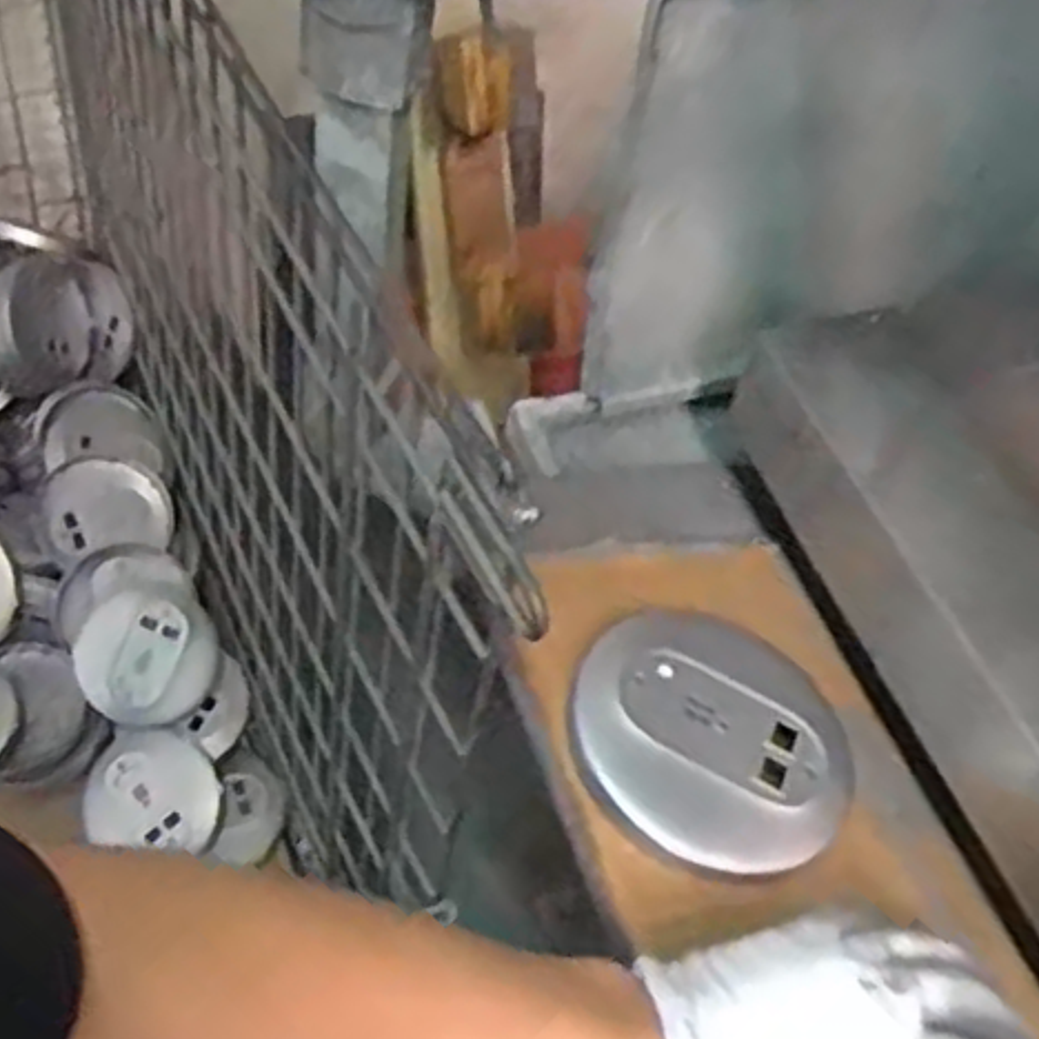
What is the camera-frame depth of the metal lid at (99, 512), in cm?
126.0
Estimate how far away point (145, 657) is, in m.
1.165
